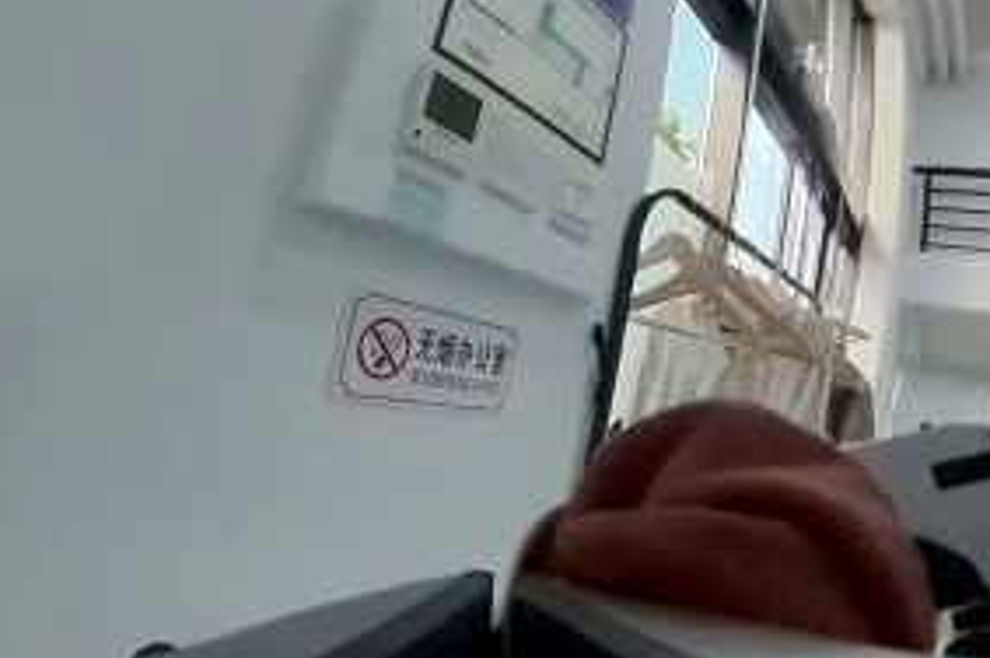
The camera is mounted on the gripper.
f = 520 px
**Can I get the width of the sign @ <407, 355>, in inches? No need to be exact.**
Roughly 4 in

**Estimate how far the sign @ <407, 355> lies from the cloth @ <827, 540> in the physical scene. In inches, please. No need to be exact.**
Roughly 20 in

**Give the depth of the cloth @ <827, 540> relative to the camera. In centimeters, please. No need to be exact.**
Roughly 9 cm

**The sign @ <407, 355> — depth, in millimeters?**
Roughly 575 mm

